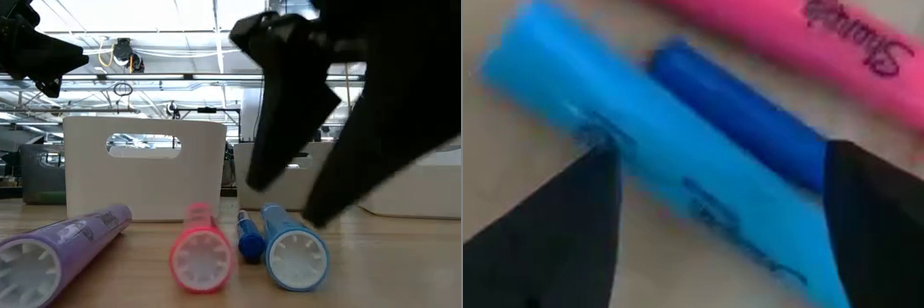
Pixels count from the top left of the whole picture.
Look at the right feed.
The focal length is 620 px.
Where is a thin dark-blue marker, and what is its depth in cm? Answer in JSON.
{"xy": [741, 117], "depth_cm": 11.6}
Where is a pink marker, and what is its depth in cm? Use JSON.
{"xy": [798, 22], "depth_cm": 11.7}
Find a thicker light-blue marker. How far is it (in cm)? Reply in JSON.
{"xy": [654, 154], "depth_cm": 10.7}
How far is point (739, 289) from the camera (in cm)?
12.5
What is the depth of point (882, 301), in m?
0.08
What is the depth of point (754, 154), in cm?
11.8
